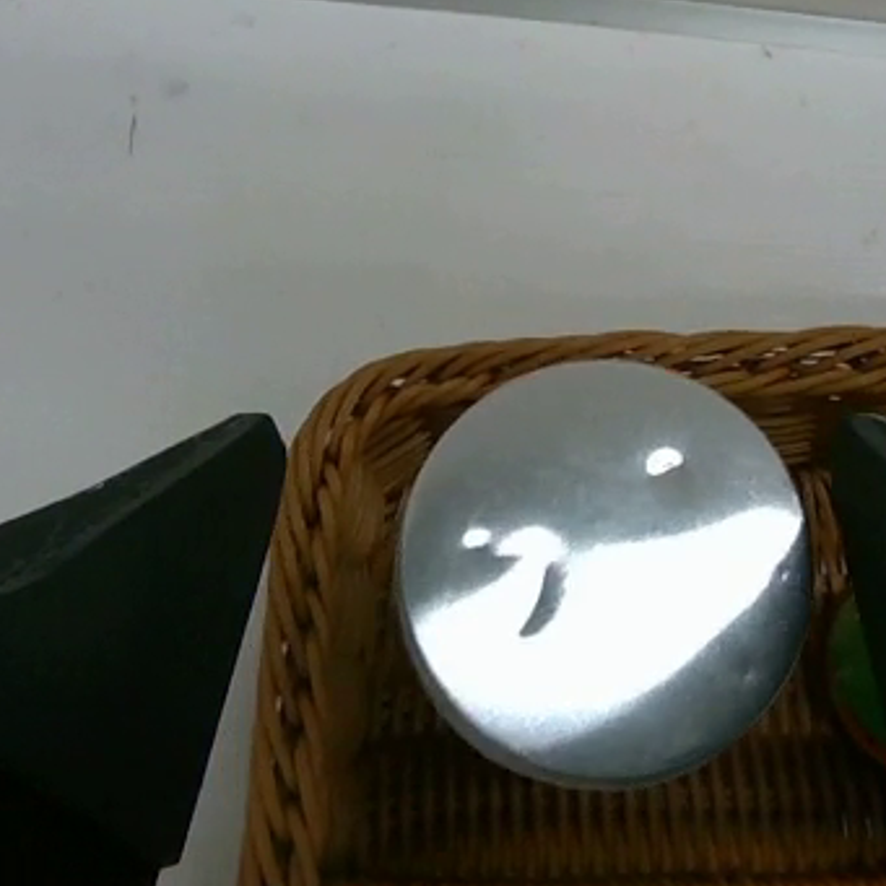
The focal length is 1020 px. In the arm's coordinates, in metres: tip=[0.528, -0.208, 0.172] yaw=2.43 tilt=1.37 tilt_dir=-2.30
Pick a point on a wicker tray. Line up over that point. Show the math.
Wicker tray: pixel (385, 830)
Where the gripper would land: (551, 439)
Gap right in the image ≈ -0.030 m
Gap up in the image ≈ -0.050 m
Image right, in the arm's axes = (cos(yaw), sin(yaw)) = (cos(2.43), sin(2.43)) = (-0.757, 0.653)
Image up, in the arm's axes = (-sin(yaw), cos(yaw)) = (-0.653, -0.757)
Move = gap right × image right + gap up × image up = -0.030 × (-0.757, 0.653) + (-0.050) × (-0.653, -0.757) = (0.055, 0.018) m
Target = tip + move = (0.528, -0.208) + (0.055, 0.018) = (0.583, -0.190) m
Distance to move = √(0.055² + 0.018²) = 0.058 m
Lined up before moving (within 0.02 m)? 0.058 ≥ 0.02, so no
